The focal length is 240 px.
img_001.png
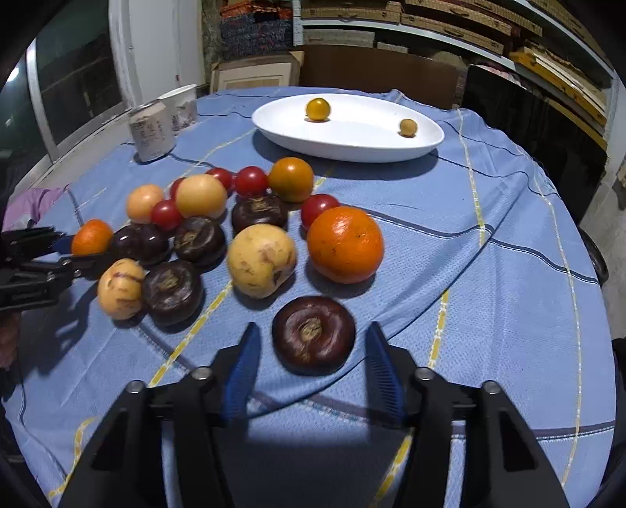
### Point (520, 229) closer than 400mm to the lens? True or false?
true

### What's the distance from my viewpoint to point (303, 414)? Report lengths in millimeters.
~103mm

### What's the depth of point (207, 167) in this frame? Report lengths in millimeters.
~244mm

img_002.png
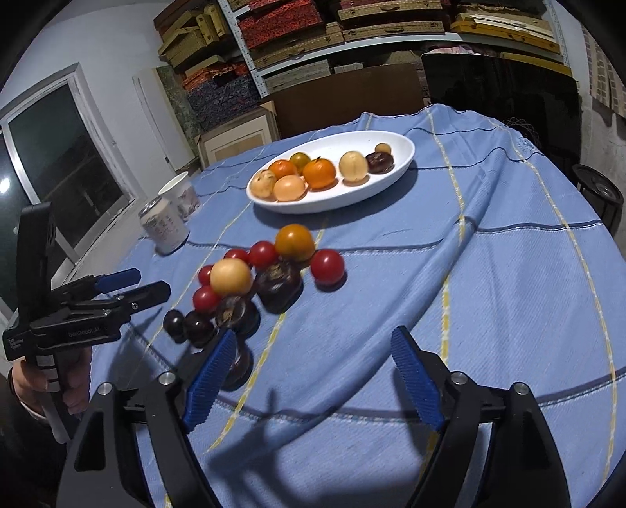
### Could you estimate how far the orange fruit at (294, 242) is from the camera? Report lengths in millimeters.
~222mm

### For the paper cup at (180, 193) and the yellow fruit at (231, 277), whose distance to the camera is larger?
the paper cup

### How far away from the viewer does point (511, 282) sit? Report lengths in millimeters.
~145mm

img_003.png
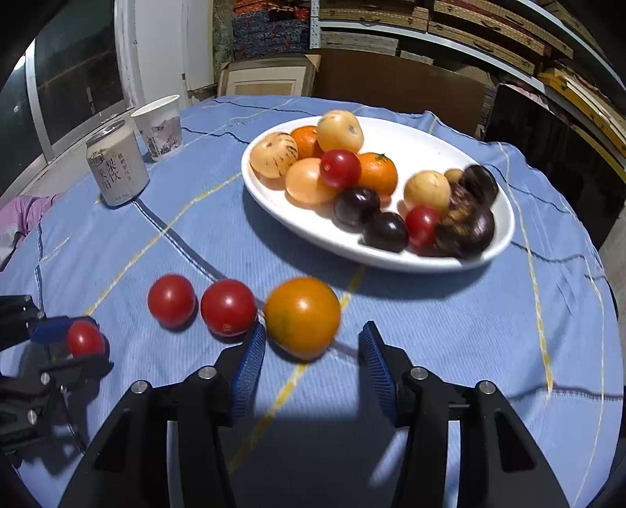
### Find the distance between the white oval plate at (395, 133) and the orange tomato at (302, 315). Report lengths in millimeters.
~280mm

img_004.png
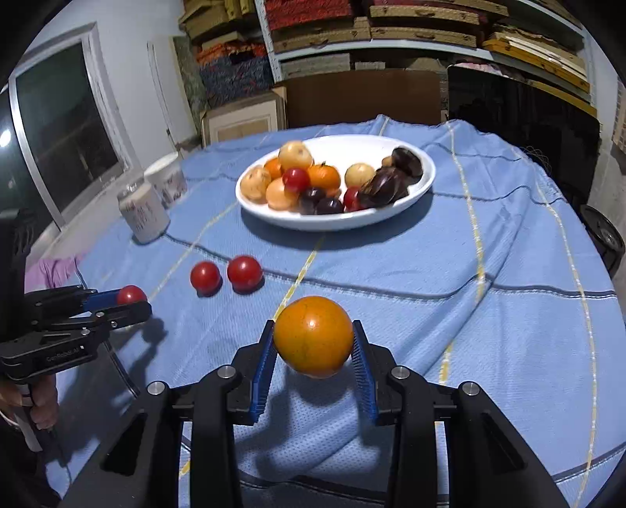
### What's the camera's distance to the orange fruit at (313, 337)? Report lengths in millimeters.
~98mm

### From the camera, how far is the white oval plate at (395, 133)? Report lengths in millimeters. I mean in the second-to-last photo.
~268mm

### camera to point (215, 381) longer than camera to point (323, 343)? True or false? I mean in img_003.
false

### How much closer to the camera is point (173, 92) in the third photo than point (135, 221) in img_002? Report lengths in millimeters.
228mm

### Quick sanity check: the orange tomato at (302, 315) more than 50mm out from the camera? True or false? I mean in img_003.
true

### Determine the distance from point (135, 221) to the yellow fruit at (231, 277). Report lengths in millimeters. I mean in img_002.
~1424mm

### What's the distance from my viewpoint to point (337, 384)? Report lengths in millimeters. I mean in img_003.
~113mm

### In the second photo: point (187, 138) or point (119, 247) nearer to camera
point (119, 247)

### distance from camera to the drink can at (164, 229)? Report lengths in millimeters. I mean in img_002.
~337mm

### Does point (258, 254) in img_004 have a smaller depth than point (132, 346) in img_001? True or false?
false

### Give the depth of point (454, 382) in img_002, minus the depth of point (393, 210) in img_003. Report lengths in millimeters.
-124mm

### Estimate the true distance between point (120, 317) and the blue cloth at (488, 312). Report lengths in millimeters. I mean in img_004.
~281mm

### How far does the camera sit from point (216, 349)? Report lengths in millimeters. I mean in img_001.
~123mm

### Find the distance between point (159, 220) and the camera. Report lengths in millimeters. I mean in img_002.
~326mm

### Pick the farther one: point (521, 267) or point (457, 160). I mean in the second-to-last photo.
point (457, 160)

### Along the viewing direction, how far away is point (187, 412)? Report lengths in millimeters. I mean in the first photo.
~53mm

